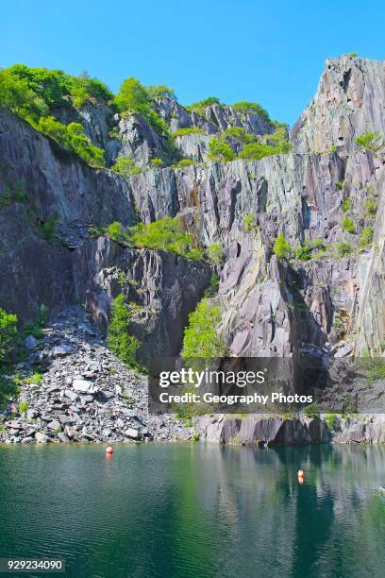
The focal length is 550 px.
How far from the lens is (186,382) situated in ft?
246

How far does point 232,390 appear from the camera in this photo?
7394 cm

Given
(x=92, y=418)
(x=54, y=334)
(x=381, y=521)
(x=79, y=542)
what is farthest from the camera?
(x=54, y=334)

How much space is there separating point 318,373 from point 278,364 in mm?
9727

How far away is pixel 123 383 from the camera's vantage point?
68000 mm

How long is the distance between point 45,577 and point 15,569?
1.45 m

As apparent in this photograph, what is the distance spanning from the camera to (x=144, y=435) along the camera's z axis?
60.6 metres

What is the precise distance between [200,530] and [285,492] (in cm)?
1109

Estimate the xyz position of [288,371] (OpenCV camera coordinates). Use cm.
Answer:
(1260, 1086, 7181)

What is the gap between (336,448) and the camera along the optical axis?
61688 millimetres

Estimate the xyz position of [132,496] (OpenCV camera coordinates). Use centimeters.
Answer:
(-357, 1235, 3256)

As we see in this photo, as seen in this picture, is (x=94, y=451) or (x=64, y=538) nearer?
(x=64, y=538)

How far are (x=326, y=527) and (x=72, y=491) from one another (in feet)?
48.6

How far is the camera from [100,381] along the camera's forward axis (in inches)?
2611

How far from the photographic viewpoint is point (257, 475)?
4109 cm

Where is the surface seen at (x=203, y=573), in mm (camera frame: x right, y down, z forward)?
(409, 10732, 20594)

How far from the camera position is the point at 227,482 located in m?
37.7

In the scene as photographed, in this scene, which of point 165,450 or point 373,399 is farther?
point 373,399

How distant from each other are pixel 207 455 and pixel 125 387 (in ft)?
64.5

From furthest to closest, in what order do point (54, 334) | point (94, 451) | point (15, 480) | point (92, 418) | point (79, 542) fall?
point (54, 334), point (92, 418), point (94, 451), point (15, 480), point (79, 542)

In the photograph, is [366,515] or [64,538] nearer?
[64,538]

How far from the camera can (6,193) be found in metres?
78.8

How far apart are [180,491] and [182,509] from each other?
444 cm
